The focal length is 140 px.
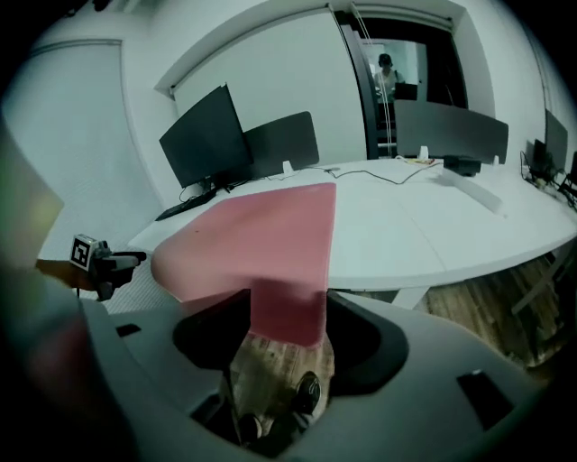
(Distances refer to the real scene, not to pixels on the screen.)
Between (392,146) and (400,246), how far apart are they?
34.66 inches

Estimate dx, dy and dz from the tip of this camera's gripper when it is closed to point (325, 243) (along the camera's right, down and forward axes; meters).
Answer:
(0.052, -0.033, 0.056)

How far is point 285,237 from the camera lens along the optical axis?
0.628 ft

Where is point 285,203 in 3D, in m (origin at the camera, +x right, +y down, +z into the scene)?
(-0.009, -0.054, 0.307)

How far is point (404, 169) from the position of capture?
1.164ft

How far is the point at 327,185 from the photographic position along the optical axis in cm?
35.1

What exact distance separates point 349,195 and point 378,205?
73 millimetres

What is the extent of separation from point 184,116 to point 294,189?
2.281 ft

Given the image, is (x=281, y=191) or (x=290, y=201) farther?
(x=281, y=191)

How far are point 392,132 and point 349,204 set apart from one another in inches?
33.31

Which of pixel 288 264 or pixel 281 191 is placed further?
pixel 281 191

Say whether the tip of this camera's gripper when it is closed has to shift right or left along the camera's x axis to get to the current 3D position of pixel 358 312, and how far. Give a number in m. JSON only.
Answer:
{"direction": "right", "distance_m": 0.043}

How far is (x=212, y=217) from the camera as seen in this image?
361 mm

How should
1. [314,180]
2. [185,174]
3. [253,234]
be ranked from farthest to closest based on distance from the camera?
[185,174] → [314,180] → [253,234]

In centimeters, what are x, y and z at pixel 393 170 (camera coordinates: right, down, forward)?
(34.1, -18.6, 36.2)

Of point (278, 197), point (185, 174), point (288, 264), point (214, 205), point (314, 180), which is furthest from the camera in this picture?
point (185, 174)

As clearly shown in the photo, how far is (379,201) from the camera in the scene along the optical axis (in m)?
0.23

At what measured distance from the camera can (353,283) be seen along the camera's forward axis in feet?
0.40

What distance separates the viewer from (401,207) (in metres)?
0.19

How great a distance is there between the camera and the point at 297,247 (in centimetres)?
16.8

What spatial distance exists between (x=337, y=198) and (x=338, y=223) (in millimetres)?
93

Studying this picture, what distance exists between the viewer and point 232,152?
0.54 meters

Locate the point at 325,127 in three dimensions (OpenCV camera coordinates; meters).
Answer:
(0.197, -0.547, 0.641)

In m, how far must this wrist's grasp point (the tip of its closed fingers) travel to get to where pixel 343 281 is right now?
0.06

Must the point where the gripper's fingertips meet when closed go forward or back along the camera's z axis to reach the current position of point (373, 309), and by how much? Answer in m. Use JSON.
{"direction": "back", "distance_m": 0.046}

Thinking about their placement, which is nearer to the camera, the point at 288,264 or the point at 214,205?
the point at 288,264

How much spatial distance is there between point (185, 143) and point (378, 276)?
92.5cm
